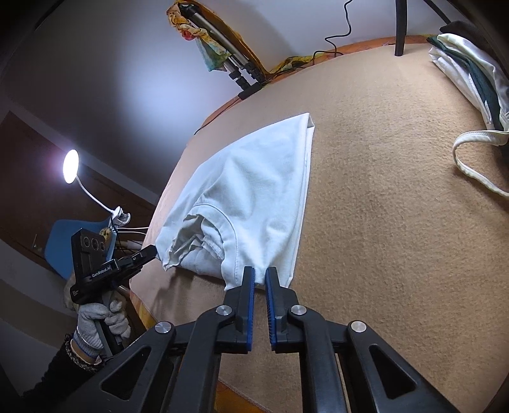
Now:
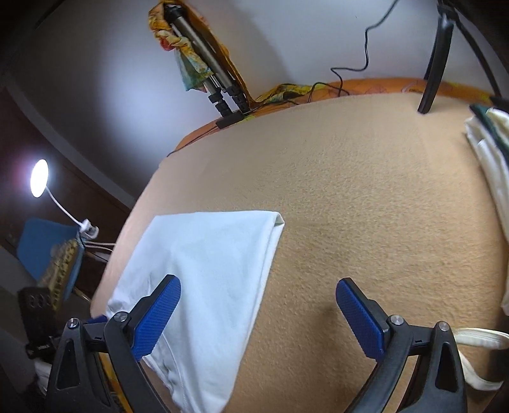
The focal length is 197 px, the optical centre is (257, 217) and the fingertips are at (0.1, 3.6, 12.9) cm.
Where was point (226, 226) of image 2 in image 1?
[272, 129]
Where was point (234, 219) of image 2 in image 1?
[277, 124]
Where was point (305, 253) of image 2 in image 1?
[333, 137]
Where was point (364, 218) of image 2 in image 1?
[367, 111]
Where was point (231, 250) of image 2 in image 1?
[281, 136]
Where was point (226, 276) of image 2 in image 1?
[281, 150]
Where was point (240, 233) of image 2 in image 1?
[285, 127]
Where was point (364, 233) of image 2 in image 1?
[369, 117]
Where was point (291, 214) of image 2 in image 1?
[317, 122]
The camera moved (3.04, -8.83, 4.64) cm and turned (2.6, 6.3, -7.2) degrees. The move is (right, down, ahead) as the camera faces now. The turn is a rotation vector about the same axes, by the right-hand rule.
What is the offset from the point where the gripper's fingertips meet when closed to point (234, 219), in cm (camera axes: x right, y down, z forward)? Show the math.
In image 1: (277, 124)
Lens distortion: too large to triangulate
Depth ≈ 17.5 cm
Right of the camera = (x − centre x) × depth / focal length = (234 − 257) × 17.5 / 197 = -2.0 cm
Down from the camera = (y − centre y) × depth / focal length = (219 − 217) × 17.5 / 197 = 0.2 cm
Offset = (right, down, depth) − fingertips = (-2.0, 0.2, 17.5) − (0.1, 3.6, 12.9) = (-2.1, -3.4, 4.6) cm
Would closing now pinch that exact spot? no
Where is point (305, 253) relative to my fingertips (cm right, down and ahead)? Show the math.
In image 1: (333, 137)
Lens distortion: too large to triangulate
Depth ≈ 13.7 cm
Right of the camera ≈ 3.5 cm
Down from the camera ≈ 2.6 cm
Offset = (right, down, depth) − fingertips = (3.5, 2.6, 13.7) − (0.1, 3.6, 12.9) = (3.4, -1.0, 0.8) cm
Would closing now pinch that exact spot? maybe
